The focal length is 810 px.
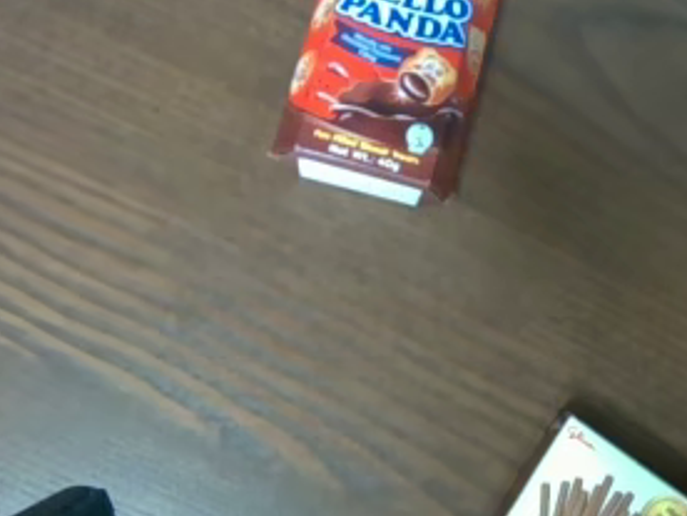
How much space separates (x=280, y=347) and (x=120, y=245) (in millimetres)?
82

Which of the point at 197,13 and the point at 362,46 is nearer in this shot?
the point at 362,46

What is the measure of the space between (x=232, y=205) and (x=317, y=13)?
9.4cm

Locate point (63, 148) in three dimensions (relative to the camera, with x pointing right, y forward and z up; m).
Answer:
(-0.121, 0.382, 0.049)

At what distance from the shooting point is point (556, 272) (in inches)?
14.87

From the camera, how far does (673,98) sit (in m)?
0.40

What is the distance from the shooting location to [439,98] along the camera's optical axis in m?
0.35

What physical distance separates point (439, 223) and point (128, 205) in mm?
139

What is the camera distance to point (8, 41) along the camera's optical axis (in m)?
0.39

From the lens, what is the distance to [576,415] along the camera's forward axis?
36.6 centimetres

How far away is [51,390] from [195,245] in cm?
8.4

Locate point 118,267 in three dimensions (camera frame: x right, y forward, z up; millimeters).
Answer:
(-95, 373, -4)

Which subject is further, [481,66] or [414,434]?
[481,66]

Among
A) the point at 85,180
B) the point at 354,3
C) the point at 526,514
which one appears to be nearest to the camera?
the point at 526,514

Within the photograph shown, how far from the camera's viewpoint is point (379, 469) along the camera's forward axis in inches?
14.19

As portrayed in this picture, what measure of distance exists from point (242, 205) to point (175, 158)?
37 mm

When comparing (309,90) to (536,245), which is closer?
(309,90)

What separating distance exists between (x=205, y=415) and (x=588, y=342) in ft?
0.58

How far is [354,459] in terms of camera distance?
14.21 inches

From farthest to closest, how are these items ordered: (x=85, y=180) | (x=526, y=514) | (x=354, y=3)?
(x=85, y=180)
(x=354, y=3)
(x=526, y=514)

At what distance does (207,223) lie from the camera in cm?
37.8

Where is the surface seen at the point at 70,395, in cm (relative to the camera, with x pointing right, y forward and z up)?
(-11.2, 36.4, -5.7)

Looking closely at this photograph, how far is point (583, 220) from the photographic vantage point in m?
0.38
